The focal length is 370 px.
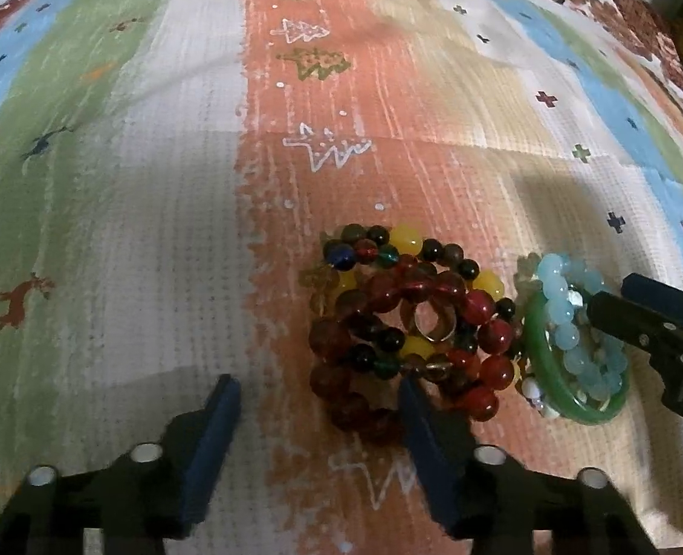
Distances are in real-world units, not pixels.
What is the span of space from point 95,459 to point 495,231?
0.19 meters

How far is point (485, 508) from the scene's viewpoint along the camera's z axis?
0.06 metres

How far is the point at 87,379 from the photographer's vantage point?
0.340ft

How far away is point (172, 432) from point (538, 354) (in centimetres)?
13.4

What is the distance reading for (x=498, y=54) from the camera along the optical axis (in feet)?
0.92

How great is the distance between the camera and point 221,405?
9.2 centimetres

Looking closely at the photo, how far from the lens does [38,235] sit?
122 millimetres

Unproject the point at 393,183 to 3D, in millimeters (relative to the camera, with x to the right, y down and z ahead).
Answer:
(24, -44, 169)

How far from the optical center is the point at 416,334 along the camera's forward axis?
133 millimetres

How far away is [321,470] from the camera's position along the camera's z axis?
108mm

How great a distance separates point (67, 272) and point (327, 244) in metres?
0.11

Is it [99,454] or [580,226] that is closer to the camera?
[99,454]

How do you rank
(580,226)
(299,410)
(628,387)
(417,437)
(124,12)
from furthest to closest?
(124,12), (580,226), (628,387), (299,410), (417,437)

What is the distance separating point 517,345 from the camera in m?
0.14

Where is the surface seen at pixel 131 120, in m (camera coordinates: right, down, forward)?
(-0.101, -0.079, 0.150)

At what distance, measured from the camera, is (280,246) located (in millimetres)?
143

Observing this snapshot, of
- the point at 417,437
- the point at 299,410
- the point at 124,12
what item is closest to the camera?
the point at 417,437

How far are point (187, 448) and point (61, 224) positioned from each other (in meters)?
0.12

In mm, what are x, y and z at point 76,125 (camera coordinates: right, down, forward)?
(-134, -81, 144)

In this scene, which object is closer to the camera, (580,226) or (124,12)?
(580,226)

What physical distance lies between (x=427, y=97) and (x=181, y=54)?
0.16 metres

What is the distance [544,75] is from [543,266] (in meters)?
0.23
